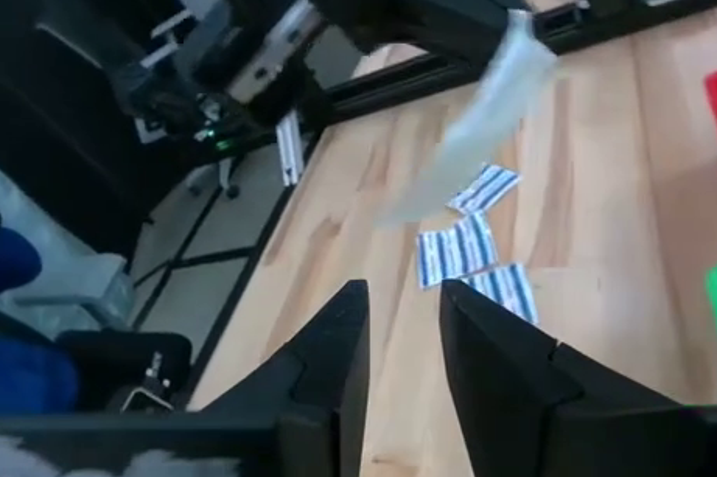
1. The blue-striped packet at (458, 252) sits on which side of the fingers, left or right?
Right, judging by the image.
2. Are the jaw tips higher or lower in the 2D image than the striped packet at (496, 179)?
In the 2D image, the jaw tips appear lower than the striped packet at (496, 179).
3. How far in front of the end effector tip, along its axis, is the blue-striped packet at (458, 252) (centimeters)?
It's 27.5 cm.
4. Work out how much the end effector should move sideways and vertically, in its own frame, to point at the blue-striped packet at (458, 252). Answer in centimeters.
It's 6.1 cm to the right and 11.0 cm down in the gripper's frame.
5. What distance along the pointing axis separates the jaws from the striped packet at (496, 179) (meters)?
Around 0.332 m to go.
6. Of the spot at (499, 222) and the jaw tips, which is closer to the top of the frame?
The spot at (499, 222) is closer to the top edge than the jaw tips.
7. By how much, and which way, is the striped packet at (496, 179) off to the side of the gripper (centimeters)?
From here, 10.1 cm to the right.
